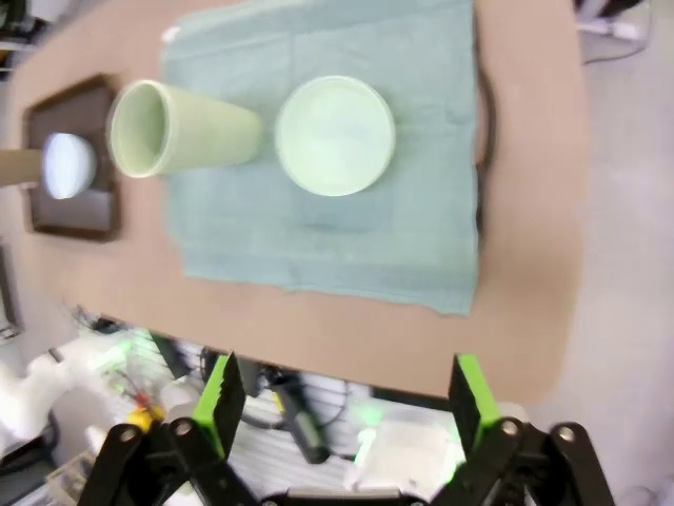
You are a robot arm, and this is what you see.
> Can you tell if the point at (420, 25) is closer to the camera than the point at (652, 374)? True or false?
True.
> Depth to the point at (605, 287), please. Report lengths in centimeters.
Around 110.8 centimetres.
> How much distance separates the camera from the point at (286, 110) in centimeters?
Around 35.7 centimetres.
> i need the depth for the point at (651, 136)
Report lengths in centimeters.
Around 93.5 centimetres.
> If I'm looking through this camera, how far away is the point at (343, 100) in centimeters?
Around 35.4 centimetres.
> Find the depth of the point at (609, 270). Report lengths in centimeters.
Around 109.1 centimetres.
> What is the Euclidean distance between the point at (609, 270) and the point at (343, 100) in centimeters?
Around 120.2 centimetres.
